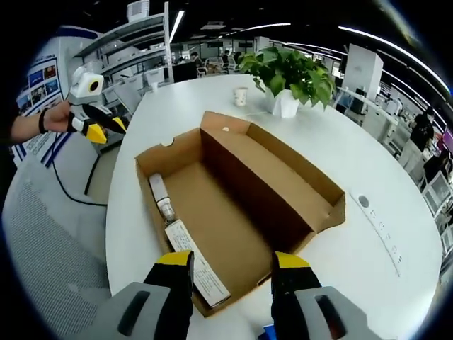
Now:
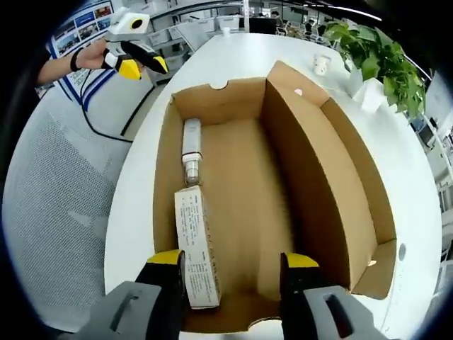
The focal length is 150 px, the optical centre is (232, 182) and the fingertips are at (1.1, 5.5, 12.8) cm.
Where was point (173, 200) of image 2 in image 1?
[165, 234]
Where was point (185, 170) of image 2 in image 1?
[162, 212]
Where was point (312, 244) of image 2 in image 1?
[274, 230]
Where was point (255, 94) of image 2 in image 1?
[195, 142]
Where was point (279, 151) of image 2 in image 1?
[225, 178]
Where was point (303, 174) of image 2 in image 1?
[247, 186]
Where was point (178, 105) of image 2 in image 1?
[141, 165]
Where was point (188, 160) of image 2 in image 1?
[162, 204]
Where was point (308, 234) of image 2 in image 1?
[269, 224]
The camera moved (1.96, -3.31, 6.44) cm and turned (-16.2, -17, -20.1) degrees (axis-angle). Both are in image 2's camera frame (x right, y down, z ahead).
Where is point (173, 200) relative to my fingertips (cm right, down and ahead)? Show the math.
Match in image 1: (165, 234)
Lens distortion: too large to triangulate
Estimated depth ≈ 15.5 cm
Right of the camera ≈ -6.5 cm
Down from the camera ≈ 2.0 cm
From the fingertips = (right, down, depth) − fingertips = (-6.5, 2.0, 15.5) − (1.1, 5.5, 12.8) = (-7.6, -3.5, 2.7) cm
Would closing now pinch that exact spot? no
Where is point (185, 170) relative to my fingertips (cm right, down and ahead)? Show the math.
Match in image 1: (162, 212)
Lens distortion: too large to triangulate
Estimated depth ≈ 20.4 cm
Right of the camera ≈ -6.6 cm
Down from the camera ≈ -1.7 cm
From the fingertips = (right, down, depth) − fingertips = (-6.6, -1.7, 20.4) − (1.1, 5.5, 12.8) = (-7.7, -7.2, 7.6) cm
Would closing now pinch that exact spot? no
